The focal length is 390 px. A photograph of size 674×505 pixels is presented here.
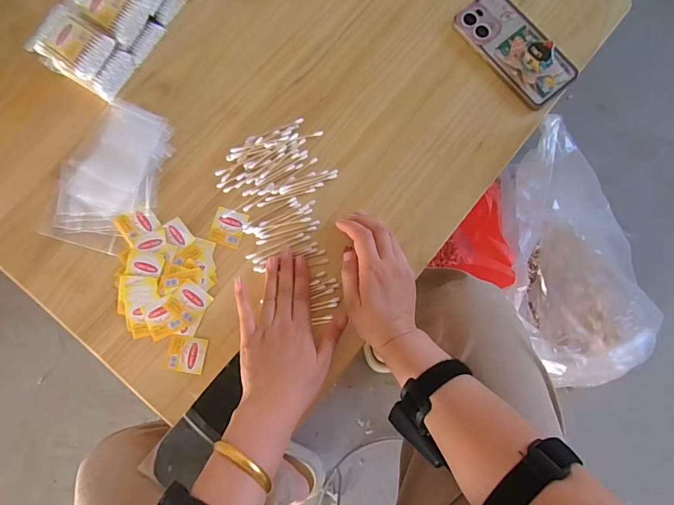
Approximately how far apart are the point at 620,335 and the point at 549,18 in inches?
25.13

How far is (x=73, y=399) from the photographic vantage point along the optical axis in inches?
37.75

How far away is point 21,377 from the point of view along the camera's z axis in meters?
0.952

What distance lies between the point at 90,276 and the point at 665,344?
1.248 metres

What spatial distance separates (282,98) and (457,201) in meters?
0.254

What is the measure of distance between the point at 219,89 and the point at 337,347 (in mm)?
351

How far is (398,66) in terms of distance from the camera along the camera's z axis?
49.5 centimetres

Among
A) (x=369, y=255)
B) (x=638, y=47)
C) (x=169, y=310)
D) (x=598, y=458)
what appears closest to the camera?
(x=369, y=255)

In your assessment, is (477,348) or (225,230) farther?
(225,230)

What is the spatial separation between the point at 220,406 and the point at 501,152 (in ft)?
1.467

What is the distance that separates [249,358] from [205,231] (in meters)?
0.164

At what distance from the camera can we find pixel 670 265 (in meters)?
0.997

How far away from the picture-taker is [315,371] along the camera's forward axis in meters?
0.405

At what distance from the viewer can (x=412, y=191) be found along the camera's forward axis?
18.73 inches

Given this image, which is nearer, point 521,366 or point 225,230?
point 521,366

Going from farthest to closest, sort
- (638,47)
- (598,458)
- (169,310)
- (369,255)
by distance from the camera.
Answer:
(638,47) > (598,458) > (169,310) > (369,255)

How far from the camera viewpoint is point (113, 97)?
0.498m

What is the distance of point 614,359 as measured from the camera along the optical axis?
2.544 feet

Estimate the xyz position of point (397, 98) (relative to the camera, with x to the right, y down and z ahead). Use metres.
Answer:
(0.077, -0.195, 0.490)

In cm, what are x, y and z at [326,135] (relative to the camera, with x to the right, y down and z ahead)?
(-1.2, -14.5, 48.5)

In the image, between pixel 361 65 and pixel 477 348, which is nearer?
pixel 477 348

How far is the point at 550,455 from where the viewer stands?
276mm

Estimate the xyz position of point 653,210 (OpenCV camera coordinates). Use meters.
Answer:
(0.852, -0.112, 1.010)
